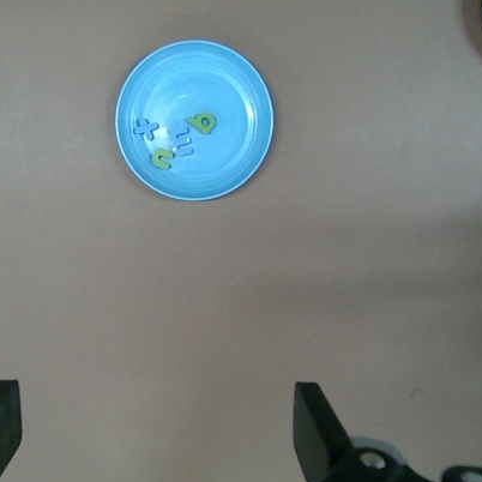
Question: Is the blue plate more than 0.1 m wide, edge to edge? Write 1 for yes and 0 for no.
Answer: 1

